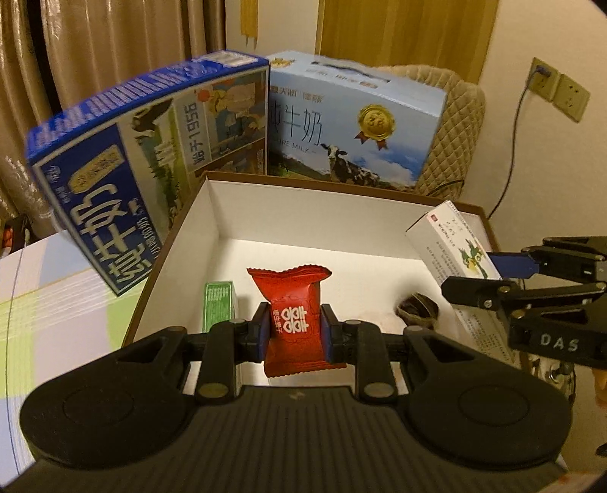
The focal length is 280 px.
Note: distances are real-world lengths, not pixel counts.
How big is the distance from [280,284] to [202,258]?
212mm

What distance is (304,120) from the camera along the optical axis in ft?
1.174

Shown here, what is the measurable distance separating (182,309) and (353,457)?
0.270 metres

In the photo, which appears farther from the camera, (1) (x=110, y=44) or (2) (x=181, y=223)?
(1) (x=110, y=44)

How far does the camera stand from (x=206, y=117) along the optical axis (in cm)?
27.3

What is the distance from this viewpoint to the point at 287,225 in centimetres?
35.9

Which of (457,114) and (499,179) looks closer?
(457,114)

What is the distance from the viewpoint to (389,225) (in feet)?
1.101

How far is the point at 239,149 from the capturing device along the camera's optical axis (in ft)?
1.119

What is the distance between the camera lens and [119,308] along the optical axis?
12.16 inches

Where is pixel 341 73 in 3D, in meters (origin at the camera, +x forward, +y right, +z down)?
(0.324, 0.059, -0.222)

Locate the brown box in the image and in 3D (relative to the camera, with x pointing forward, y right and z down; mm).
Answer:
(182, 243), at (272, -116, 2)

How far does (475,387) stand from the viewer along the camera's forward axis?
0.053 meters

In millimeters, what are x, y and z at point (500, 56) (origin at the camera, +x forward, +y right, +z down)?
(466, 524, -476)

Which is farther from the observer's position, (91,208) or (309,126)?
(309,126)

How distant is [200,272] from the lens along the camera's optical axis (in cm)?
32.7

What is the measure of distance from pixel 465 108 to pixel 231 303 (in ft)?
2.180

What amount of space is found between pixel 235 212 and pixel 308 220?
0.093 meters
